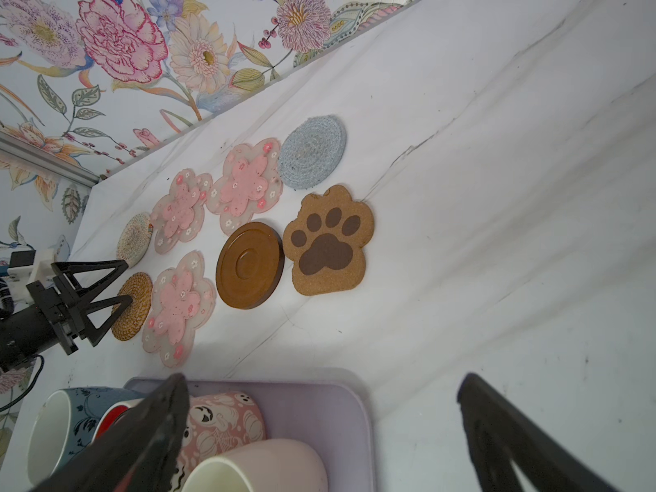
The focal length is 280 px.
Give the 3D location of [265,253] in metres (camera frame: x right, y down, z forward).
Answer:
(-0.082, 0.008, 0.353)

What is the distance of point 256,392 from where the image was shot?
1.002 ft

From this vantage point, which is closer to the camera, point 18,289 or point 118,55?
point 18,289

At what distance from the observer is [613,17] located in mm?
249

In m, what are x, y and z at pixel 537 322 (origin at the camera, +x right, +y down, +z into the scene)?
(0.158, 0.054, 0.217)

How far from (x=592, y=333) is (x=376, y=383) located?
16.3 cm

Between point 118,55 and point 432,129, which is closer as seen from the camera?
point 432,129

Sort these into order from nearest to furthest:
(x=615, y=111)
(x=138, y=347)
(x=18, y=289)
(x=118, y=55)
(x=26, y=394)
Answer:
(x=615, y=111), (x=18, y=289), (x=138, y=347), (x=118, y=55), (x=26, y=394)

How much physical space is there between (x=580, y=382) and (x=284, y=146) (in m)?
0.384

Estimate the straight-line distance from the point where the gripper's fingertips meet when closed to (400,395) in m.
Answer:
0.179

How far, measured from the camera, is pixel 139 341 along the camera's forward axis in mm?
433

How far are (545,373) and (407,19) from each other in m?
0.409

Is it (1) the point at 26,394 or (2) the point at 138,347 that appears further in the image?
(1) the point at 26,394

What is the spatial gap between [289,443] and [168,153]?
56.8 cm

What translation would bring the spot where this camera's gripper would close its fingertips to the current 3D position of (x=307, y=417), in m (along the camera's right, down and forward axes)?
(-0.017, 0.108, 0.176)

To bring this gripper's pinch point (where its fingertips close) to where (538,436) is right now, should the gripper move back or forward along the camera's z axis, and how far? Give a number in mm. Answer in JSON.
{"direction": "back", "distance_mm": 27}

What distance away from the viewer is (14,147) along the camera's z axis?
620 millimetres

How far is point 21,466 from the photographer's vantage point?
1.592ft

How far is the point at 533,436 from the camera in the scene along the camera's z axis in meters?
0.070

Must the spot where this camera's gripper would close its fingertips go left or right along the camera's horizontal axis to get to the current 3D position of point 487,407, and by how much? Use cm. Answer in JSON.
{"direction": "right", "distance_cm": 5.1}

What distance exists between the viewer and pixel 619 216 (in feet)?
0.693

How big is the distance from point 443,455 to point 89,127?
84.7 centimetres

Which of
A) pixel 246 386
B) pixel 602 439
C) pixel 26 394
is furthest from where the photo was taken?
pixel 26 394

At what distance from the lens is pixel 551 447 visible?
0.067 meters

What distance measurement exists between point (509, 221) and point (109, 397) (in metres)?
0.459

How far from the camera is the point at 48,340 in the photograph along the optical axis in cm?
34.6

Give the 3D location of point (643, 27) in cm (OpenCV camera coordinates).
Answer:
(27.1, -17.6, 23.6)
